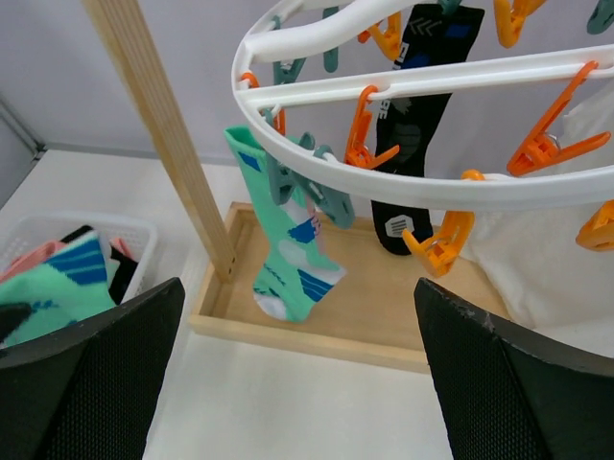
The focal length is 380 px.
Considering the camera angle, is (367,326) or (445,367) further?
(367,326)

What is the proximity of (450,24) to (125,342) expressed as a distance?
0.399 metres

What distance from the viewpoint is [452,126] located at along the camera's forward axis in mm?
674

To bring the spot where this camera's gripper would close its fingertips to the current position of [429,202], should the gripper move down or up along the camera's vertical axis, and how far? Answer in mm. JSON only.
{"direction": "up", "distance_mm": 33}

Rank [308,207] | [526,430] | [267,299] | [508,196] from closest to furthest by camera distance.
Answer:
[526,430], [508,196], [308,207], [267,299]

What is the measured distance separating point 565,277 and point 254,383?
0.450 meters

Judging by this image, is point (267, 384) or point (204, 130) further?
point (204, 130)

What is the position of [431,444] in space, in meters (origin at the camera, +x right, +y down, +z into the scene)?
(0.167, 0.283, 0.499)

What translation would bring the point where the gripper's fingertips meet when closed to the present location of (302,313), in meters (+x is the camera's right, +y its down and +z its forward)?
(-0.002, 0.095, 0.386)

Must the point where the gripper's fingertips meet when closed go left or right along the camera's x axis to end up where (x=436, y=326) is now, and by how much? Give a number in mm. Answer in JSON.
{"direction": "right", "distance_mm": 48}

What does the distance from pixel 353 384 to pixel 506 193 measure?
468 millimetres

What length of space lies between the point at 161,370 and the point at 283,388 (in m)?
0.460

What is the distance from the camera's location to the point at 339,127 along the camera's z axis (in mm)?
717

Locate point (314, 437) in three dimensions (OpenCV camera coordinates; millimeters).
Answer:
(10, 280, 511)

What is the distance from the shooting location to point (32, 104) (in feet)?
2.655

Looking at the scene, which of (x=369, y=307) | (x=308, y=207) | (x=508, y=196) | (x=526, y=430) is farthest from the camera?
(x=369, y=307)

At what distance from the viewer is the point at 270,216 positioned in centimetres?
36.4

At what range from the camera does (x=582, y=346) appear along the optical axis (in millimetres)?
421

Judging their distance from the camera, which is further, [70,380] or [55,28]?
[55,28]

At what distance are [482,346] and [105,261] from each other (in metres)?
0.308

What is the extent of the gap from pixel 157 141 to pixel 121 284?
31.6 cm

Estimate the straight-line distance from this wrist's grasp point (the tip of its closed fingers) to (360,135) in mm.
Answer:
127

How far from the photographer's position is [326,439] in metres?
0.509

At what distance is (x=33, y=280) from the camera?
0.290 metres

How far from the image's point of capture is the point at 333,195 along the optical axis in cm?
23.7

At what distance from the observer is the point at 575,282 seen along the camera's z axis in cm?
46.4

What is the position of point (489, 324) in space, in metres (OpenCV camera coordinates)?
(0.048, 0.024, 0.098)
